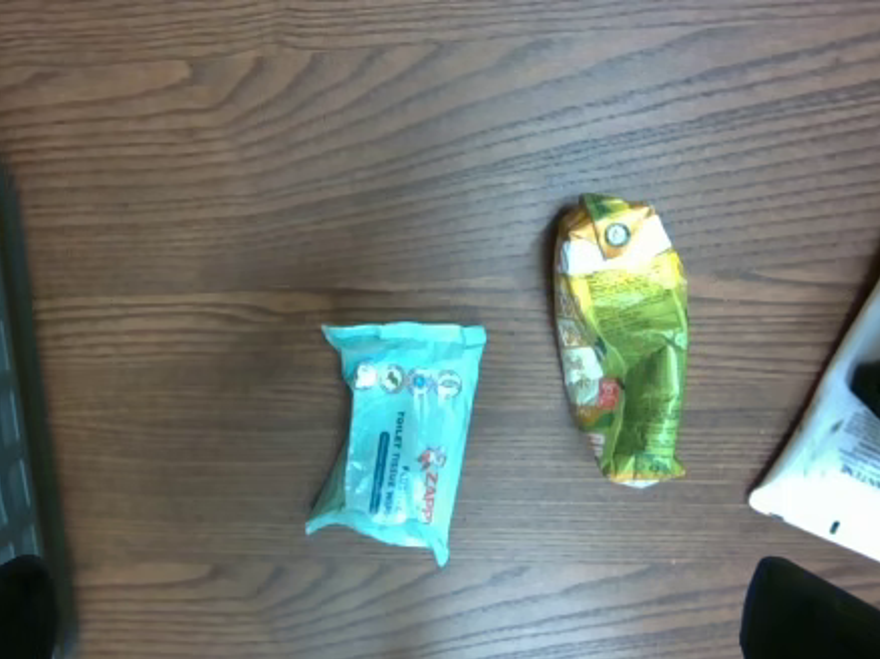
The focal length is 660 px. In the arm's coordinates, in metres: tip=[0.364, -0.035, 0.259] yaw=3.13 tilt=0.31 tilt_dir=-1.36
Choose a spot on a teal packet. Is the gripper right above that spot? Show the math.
Teal packet: at (410, 362)
Spot straight below the gripper: (420, 355)
Gap right in the image ≈ -0.005 m
Gap up in the image ≈ -0.003 m
Image right, in the arm's axes = (cos(yaw), sin(yaw)) = (cos(3.13), sin(3.13)) = (-1.000, 0.012)
Image up, in the arm's axes = (-sin(yaw), cos(yaw)) = (-0.012, -1.000)
Move = gap right × image right + gap up × image up = -0.005 × (-1.000, 0.012) + (-0.003) × (-0.012, -1.000) = (0.005, 0.003) m
New position = tip + move = (0.364, -0.035) + (0.005, 0.003) = (0.369, -0.032) m
Distance to move = √(0.005² + 0.003²) = 0.006 m
Lined up (within 0.02 m)? 0.006 < 0.02, so yes
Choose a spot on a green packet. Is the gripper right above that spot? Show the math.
Green packet: at (619, 272)
Spot straight below the gripper: (420, 355)
Gap right in the image ≈ 0.089 m
Gap up in the image ≈ 0.044 m
Image right, in the arm's axes = (cos(yaw), sin(yaw)) = (cos(3.13), sin(3.13)) = (-1.000, 0.012)
Image up, in the arm's axes = (-sin(yaw), cos(yaw)) = (-0.012, -1.000)
Move = gap right × image right + gap up × image up = 0.089 × (-1.000, 0.012) + 0.044 × (-0.012, -1.000) = (-0.090, -0.043) m
New position = tip + move = (0.364, -0.035) + (-0.090, -0.043) = (0.274, -0.078) m
Distance to move = √((-0.090)² + (-0.043)²) = 0.100 m
Lined up (within 0.02 m)? 0.100 ≥ 0.02, so no
